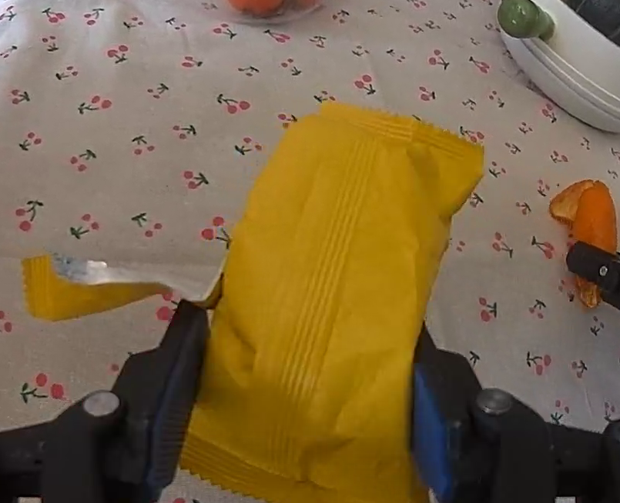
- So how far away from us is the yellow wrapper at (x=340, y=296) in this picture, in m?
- Estimated at 0.106 m.
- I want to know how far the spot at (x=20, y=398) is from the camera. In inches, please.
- Around 6.1 in.
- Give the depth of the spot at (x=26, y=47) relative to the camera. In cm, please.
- Close to 22.8 cm.
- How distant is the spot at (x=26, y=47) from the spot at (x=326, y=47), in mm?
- They're about 194 mm apart.
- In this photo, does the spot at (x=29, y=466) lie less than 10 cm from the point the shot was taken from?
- Yep
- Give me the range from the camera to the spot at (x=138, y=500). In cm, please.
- About 6.9 cm.
